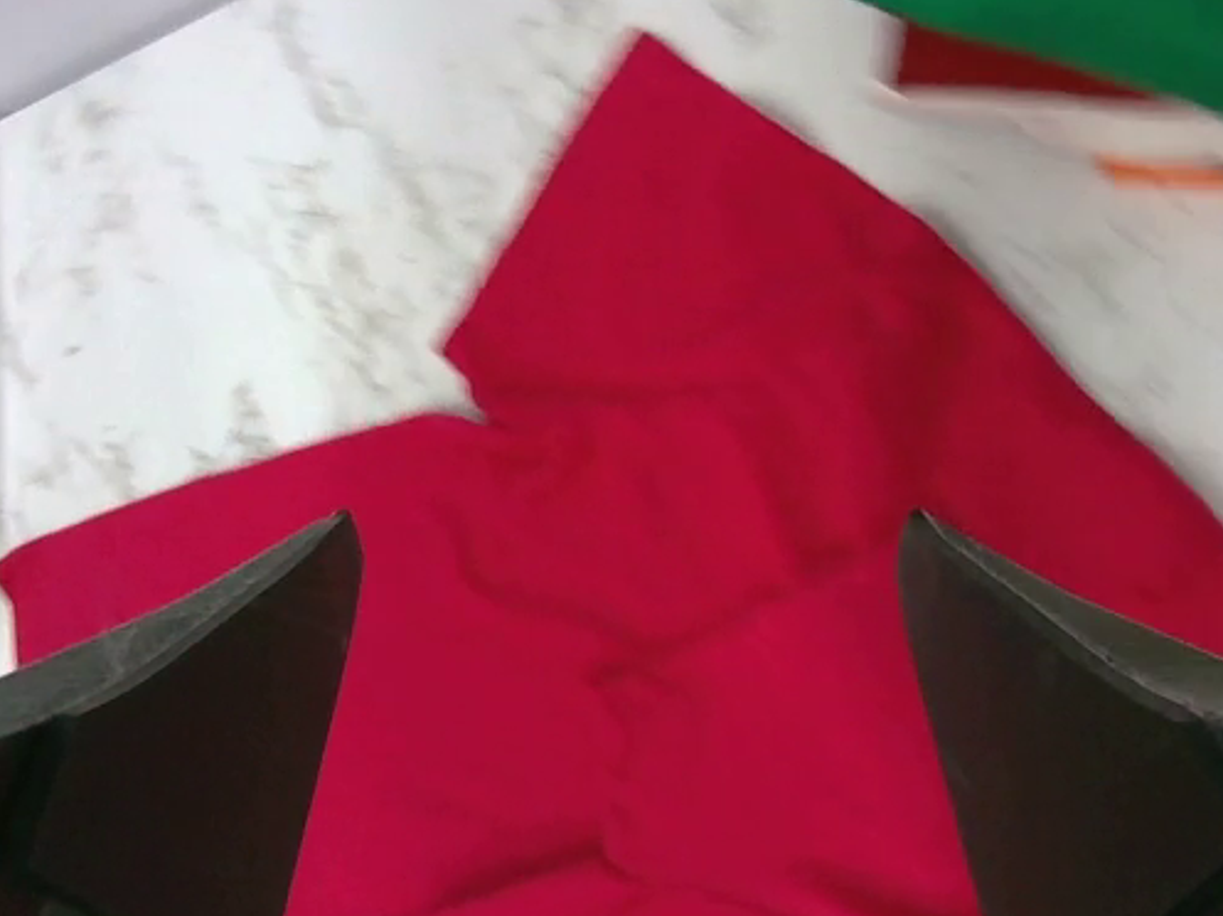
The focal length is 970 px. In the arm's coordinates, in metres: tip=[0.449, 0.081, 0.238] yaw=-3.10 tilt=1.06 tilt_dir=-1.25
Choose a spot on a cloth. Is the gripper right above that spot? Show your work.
Cloth: at (633, 764)
Where the gripper would land: (905, 533)
Error right in the picture ≈ -0.111 m
Error up in the picture ≈ -0.090 m
Picture right, in the arm's axes = (cos(yaw), sin(yaw)) = (cos(-3.10), sin(-3.10)) = (-0.999, -0.042)
Picture up, in the arm's axes = (-sin(yaw), cos(yaw)) = (0.042, -0.999)
Move = error right * picture right + error up * picture up = -0.111 * (-0.999, -0.042) + (-0.090) * (0.042, -0.999) = (0.107, 0.095) m
Target = tip + move = (0.449, 0.081) + (0.107, 0.095) = (0.556, 0.176) m
Distance to move = sqrt(0.107^2 + 0.095^2) = 0.143 m
Lined up (within 0.02 m)? 0.143 >= 0.02, so no
